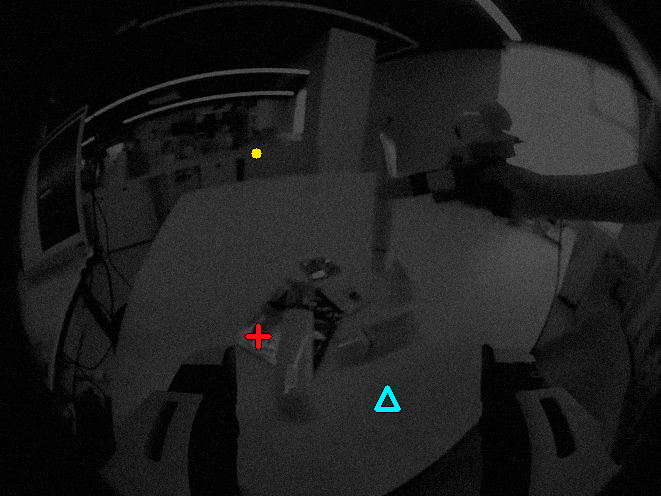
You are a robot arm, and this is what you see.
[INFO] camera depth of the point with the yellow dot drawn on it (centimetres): 106.0
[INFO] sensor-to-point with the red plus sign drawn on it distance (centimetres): 26.2
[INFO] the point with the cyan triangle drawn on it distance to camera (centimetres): 21.0
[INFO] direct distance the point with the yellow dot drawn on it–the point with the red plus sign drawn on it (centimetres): 112.4
